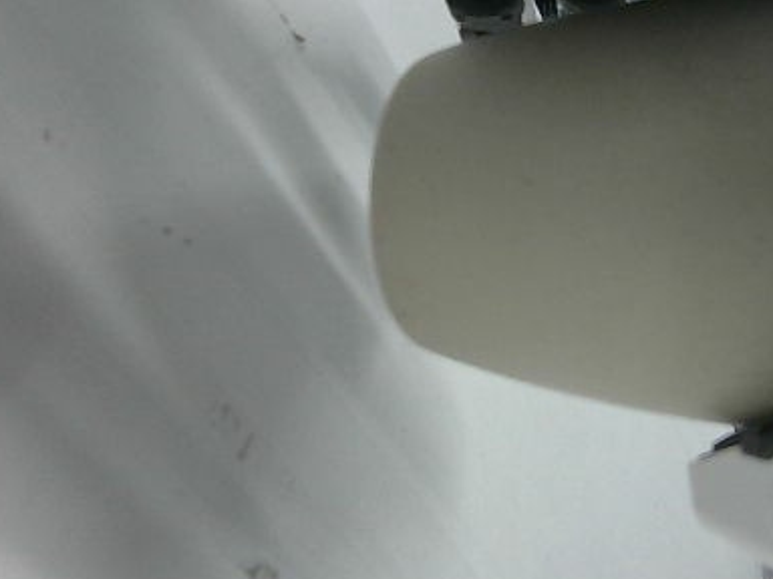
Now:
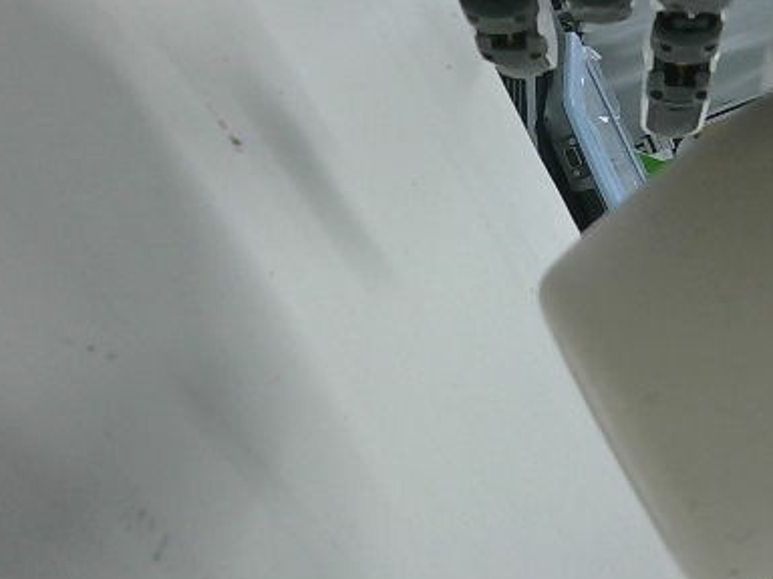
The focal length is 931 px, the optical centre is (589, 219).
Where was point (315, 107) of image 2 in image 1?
[371, 14]
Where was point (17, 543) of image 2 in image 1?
[101, 428]
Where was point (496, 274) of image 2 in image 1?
hidden
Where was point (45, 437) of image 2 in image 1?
[125, 318]
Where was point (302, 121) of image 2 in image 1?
[360, 26]
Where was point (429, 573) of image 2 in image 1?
[502, 498]
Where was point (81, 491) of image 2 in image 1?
[164, 379]
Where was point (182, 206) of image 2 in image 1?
[249, 95]
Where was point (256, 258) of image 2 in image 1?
[323, 159]
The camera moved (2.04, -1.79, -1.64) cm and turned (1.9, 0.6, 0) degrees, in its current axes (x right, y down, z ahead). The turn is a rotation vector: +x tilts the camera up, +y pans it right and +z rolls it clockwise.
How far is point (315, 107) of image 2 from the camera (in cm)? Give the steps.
In image 1: (371, 14)
Lens distortion: small
Without the rotation = (371, 14) rotated by (-1.9, -0.6, 0) degrees = (362, 46)
Parallax in y = 46 - 107 = -61 px
Pixels from centre = 46 - 219 = -173 px
Depth = (focal length * move down - pixels from centre * move ahead) / parallax = (931 * (-1.79) - (-173) * (-1.64)) / (-61) = (-1666.49 - 283.72) / (-61) = -1950.21 / (-61) = 32.0 cm
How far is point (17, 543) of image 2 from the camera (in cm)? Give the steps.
In image 1: (101, 428)
Lens distortion: small
Without the rotation = (101, 428) rotated by (-1.9, -0.6, 0) degrees = (84, 462)
Parallax in y = 462 - 543 = -81 px
Pixels from centre = 462 - 219 = 243 px
Depth = (focal length * move down - pixels from centre * move ahead) / parallax = (931 * (-1.79) - 243 * (-1.64)) / (-81) = (-1666.49 - (-398.52)) / (-81) = -1267.97 / (-81) = 15.7 cm
